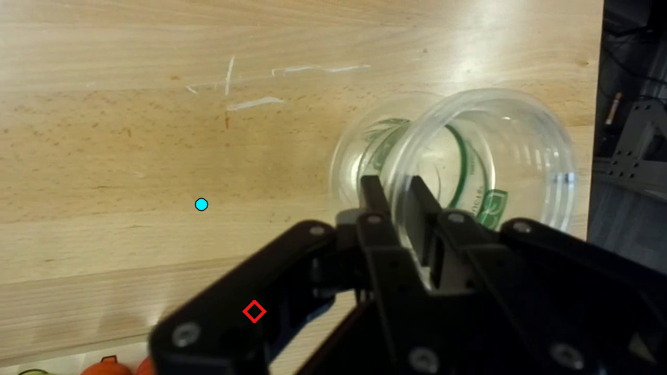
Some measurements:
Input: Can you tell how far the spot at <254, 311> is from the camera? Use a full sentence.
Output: Looking through the camera, the spot at <254, 311> is about 84 millimetres away.
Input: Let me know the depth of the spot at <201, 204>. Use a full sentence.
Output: The depth of the spot at <201, 204> is 288 millimetres.
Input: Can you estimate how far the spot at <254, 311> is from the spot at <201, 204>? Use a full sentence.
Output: The estimated distance from the spot at <254, 311> to the spot at <201, 204> is 220 millimetres.
